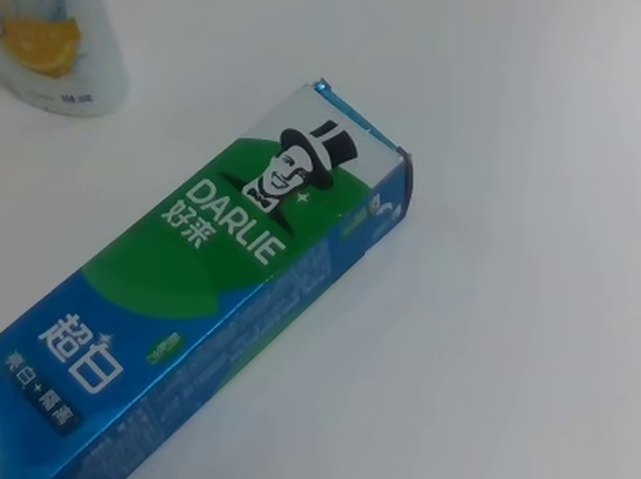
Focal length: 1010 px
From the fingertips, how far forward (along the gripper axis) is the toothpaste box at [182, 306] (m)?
0.218 m forward.

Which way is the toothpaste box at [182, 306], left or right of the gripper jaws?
My answer: left.

